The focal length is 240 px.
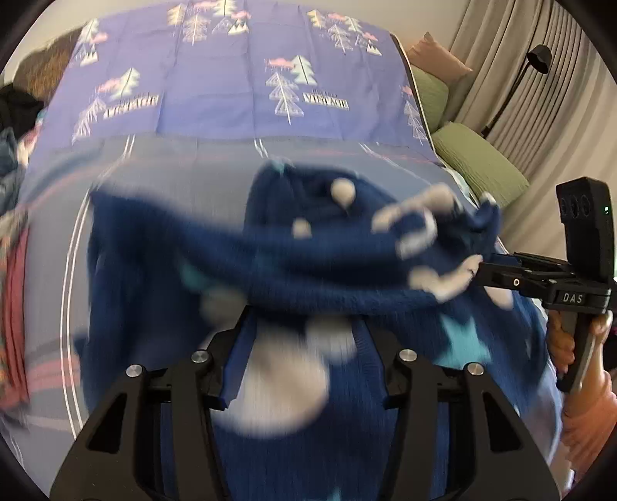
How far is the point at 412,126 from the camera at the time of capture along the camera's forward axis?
80.3 cm

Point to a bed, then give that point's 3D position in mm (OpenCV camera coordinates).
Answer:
(192,185), at (-157, -92, 294)

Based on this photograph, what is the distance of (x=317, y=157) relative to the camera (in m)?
0.48

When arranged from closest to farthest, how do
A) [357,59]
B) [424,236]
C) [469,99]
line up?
1. [424,236]
2. [357,59]
3. [469,99]

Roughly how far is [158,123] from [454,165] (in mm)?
1149

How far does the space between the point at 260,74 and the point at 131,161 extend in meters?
0.46

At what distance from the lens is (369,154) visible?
1.848 ft

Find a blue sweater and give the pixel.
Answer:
(308,269)

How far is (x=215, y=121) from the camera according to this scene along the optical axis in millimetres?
469

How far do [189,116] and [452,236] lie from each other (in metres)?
0.57

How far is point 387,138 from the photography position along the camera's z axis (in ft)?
2.34

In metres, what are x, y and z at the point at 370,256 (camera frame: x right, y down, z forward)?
(0.032, 0.003, 0.117)

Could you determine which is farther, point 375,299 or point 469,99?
point 469,99

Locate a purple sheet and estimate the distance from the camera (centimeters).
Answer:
(216, 96), 48.0 centimeters

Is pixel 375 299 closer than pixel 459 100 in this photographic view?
Yes

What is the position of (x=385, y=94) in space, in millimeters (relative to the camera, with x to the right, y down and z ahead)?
(315, -618, 750)

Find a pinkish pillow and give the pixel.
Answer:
(435, 58)

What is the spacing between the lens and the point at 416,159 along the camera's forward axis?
62.9 cm

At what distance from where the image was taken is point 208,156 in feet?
1.27

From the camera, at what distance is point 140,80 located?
0.43 meters

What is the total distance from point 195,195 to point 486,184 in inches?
41.93
